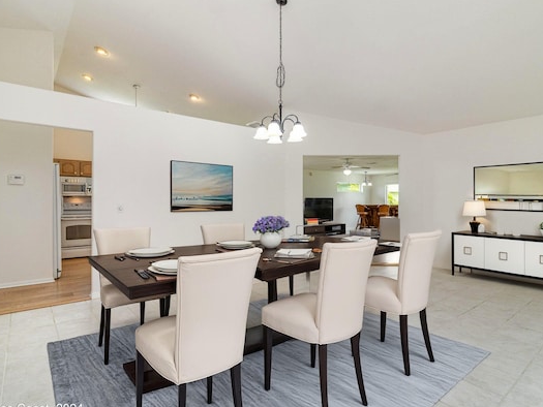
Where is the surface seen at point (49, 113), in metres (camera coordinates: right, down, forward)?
(-2.37, -0.96, 3.48)

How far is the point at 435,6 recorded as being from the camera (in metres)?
2.74

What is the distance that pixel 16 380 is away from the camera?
206cm

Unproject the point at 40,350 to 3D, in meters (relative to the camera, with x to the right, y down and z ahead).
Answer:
(-1.77, 1.13, 2.48)

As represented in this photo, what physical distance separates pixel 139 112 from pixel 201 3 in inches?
62.5

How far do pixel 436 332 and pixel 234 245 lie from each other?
1.95 m

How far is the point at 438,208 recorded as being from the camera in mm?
5622

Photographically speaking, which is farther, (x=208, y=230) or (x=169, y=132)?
(x=169, y=132)

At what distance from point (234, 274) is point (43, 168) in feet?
14.1

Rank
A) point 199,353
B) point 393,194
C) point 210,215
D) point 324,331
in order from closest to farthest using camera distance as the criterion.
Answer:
1. point 199,353
2. point 324,331
3. point 210,215
4. point 393,194

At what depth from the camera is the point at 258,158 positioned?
17.8 ft

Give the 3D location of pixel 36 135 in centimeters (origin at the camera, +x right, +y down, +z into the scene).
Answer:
(-320, -92, 444)

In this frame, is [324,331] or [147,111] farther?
[147,111]

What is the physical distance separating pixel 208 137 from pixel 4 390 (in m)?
3.65

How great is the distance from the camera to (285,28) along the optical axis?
340 centimetres

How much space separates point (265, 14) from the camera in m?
3.27

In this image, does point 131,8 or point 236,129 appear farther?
point 236,129

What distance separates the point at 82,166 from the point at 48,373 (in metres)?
5.27

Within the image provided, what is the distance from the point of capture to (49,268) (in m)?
4.51

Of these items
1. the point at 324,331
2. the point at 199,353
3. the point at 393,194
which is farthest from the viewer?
the point at 393,194

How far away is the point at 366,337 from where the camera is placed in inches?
110

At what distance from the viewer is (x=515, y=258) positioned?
4437 millimetres

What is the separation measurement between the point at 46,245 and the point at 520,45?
5955 mm
